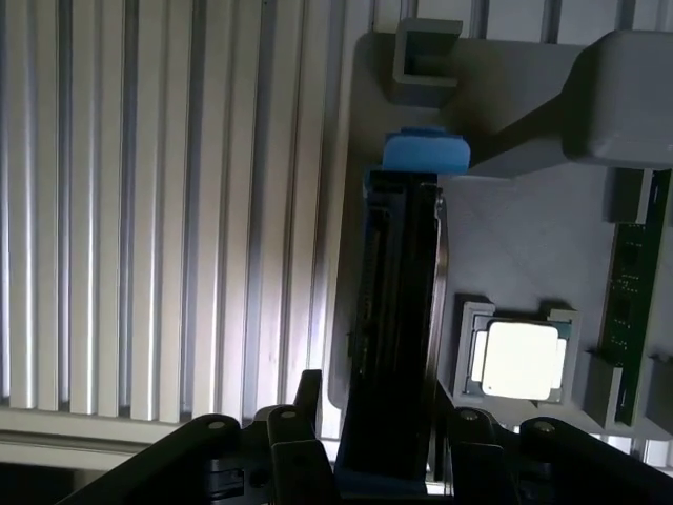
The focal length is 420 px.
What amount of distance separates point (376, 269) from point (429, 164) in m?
0.034

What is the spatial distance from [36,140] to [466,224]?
0.292 m

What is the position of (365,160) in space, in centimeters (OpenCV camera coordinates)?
(1.9, -6.4, 27.3)

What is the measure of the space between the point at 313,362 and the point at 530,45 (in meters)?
0.244

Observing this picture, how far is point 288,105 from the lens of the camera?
0.263 meters

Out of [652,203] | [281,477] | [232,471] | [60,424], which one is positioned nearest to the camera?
[281,477]

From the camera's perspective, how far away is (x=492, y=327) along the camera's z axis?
0.831 ft

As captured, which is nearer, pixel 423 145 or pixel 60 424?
pixel 423 145

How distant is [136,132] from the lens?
267 millimetres

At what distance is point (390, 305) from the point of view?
0.400 feet

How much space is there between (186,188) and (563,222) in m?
0.248

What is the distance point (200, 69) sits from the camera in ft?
0.851

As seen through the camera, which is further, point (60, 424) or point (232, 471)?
point (60, 424)

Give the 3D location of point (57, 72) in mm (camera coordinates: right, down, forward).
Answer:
(-181, -121, 268)

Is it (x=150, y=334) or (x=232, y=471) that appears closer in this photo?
(x=232, y=471)

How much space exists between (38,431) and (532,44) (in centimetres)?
42.1

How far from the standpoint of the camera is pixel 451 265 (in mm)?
272

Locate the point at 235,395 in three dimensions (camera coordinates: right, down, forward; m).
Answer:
(-0.069, 0.094, 0.286)

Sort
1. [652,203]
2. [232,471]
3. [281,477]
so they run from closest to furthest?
[281,477] → [232,471] → [652,203]

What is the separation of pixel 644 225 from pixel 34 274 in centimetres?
40.1

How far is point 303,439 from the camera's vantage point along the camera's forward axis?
0.100m

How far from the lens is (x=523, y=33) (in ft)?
0.837

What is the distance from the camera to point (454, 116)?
0.262m
